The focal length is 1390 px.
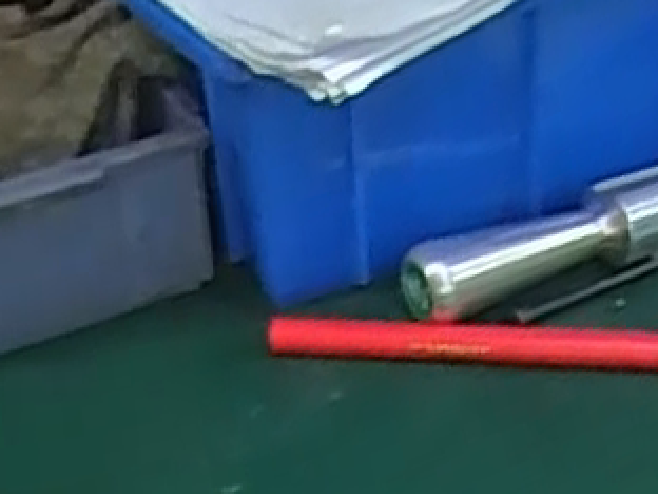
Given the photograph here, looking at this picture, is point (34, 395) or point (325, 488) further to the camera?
point (34, 395)

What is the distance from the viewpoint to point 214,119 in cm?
34.3

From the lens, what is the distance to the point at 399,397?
352 mm

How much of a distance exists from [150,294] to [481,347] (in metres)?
0.096

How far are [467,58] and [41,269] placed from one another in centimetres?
12.6

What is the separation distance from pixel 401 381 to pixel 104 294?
0.287 feet

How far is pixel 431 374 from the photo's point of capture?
35.8 centimetres

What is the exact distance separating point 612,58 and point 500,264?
0.209 feet

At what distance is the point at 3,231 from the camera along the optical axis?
355mm

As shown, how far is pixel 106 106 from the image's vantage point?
1.266 feet

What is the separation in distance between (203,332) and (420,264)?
0.065 m

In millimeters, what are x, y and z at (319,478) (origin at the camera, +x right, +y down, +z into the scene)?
(-2, 55, 332)

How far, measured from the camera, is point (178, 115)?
377 millimetres

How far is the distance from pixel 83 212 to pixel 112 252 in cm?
1.9

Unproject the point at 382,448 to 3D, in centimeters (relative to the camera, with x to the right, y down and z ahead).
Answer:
(1.3, 4.8, 33.7)

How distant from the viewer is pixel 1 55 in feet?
1.322

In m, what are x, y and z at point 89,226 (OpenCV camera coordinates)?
(-0.063, -0.005, 0.366)

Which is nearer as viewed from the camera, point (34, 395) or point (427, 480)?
point (427, 480)

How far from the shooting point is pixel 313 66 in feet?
1.013

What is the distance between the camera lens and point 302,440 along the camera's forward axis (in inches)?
13.50
